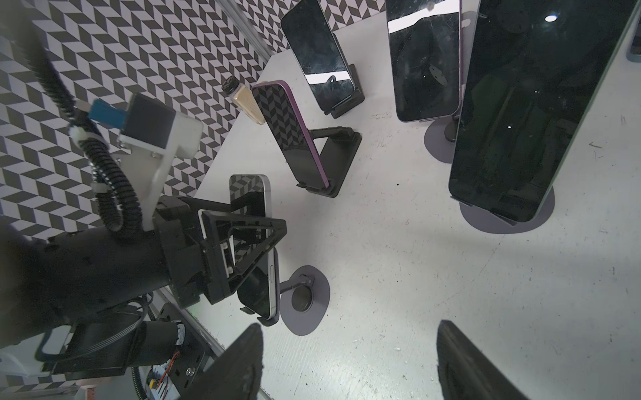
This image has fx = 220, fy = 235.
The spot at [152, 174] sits 15.8 cm from the camera.
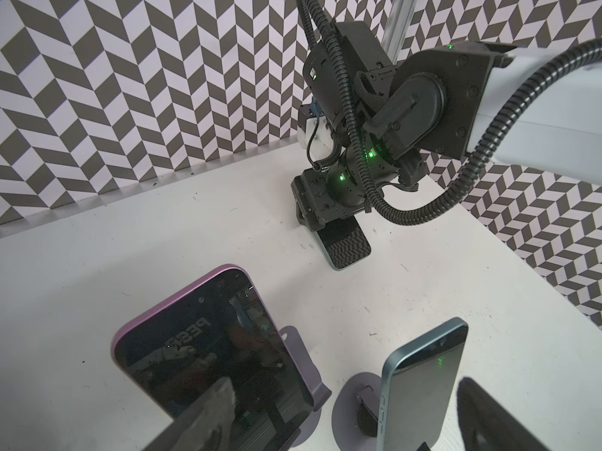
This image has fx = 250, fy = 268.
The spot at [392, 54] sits 54.4 cm from the camera.
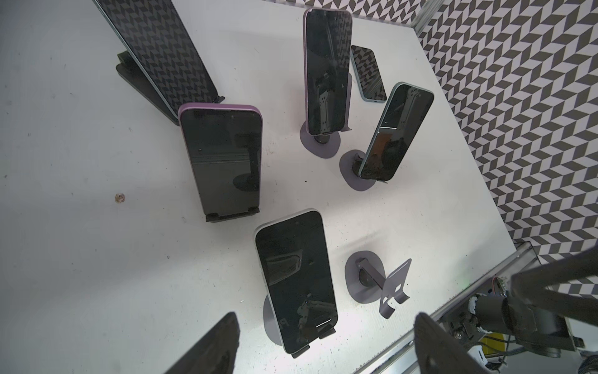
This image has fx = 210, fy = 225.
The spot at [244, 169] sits 25.0 cm from the camera.
